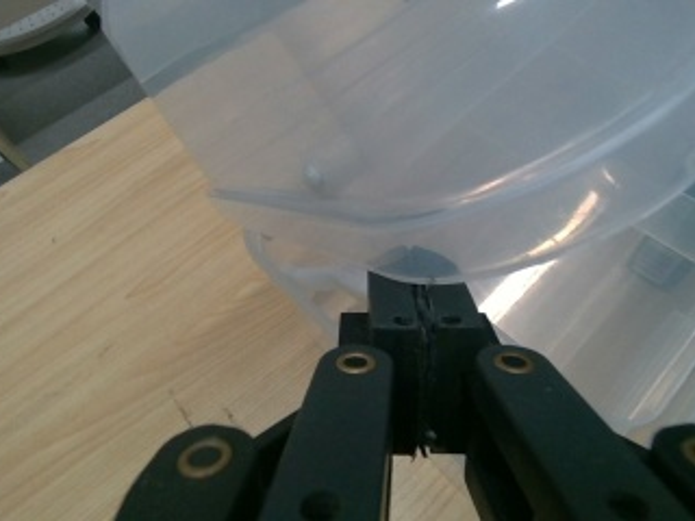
From the viewpoint of this photo, the point at (24, 422) is 28.9cm away.
From the viewpoint of this photo, the point at (20, 411) is 29.3cm away.
From the viewpoint of this photo, the point at (44, 454) is 27.6cm away.
From the viewpoint of this photo, the point at (474, 465) is 7.6cm away.
From the viewpoint of this photo, the point at (339, 452) is 5.5cm away.
From the viewpoint of this photo, the point at (131, 331) is 31.2cm away.
The image puts the point at (383, 244) at a depth of 12.0cm.
The point at (339, 452) and the point at (20, 411) sit about 31.9cm from each other.
